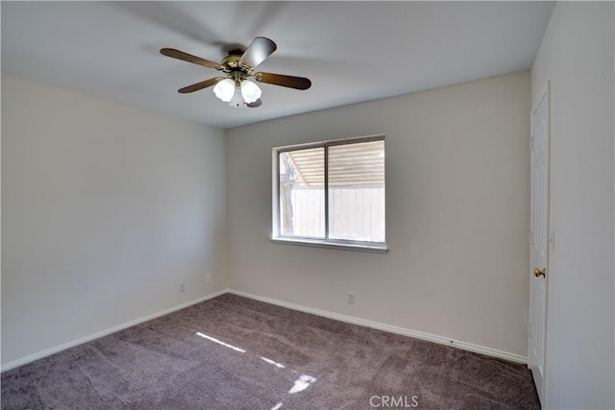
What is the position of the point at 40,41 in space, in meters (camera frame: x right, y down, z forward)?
(-1.70, -1.04, 1.87)

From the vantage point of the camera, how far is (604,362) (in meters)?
0.91

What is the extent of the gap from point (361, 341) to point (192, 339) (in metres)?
1.64

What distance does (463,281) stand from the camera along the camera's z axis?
8.59ft

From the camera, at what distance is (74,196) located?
275 centimetres

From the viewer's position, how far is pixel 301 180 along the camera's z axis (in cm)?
371

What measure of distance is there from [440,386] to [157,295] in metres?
3.04

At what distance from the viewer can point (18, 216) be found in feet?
7.93

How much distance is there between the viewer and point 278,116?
363 centimetres

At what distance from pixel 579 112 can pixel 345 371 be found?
2.18 meters

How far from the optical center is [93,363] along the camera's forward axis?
2.44 meters

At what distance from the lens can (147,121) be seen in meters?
3.32

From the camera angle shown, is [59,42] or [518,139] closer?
[59,42]

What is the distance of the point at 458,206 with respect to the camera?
2.62 m

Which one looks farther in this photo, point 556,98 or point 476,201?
point 476,201

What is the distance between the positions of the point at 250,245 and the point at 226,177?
1.06 m

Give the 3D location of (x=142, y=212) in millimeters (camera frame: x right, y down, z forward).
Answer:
(-1861, 87, 3299)

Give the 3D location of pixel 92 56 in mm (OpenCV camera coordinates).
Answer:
(-1516, -1051, 2062)

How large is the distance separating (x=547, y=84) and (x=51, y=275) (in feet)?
13.2

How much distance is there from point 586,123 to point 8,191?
3701 mm

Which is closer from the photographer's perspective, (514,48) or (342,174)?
(514,48)

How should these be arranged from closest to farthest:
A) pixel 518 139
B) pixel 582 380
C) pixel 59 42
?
pixel 582 380
pixel 59 42
pixel 518 139

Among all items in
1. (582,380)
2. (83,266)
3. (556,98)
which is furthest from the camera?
(83,266)
